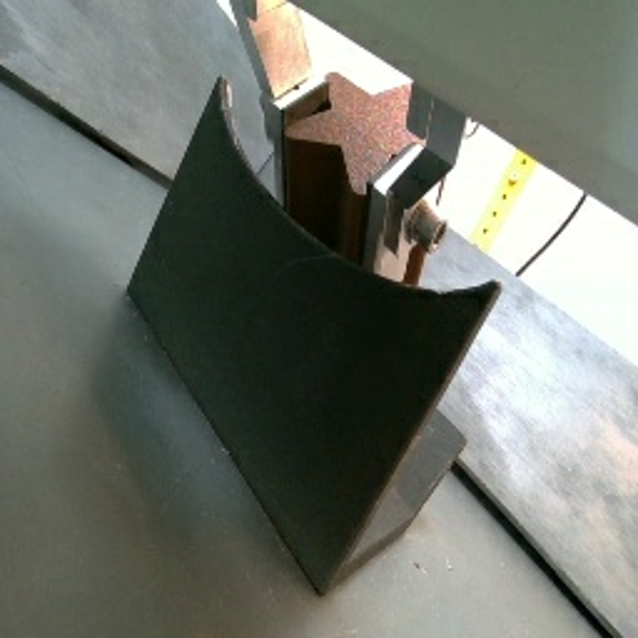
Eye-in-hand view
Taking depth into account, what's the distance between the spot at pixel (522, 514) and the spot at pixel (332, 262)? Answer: 24.7 cm
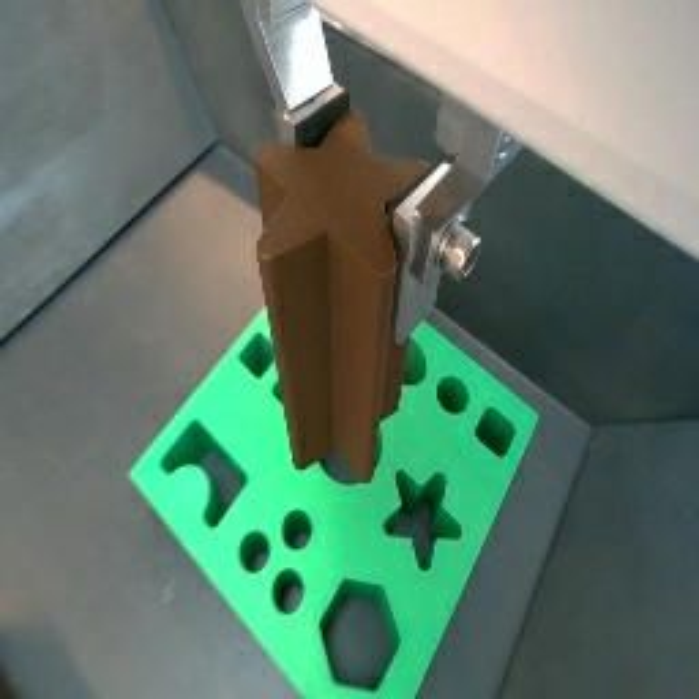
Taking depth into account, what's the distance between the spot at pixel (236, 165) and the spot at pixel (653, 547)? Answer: 50.5 cm
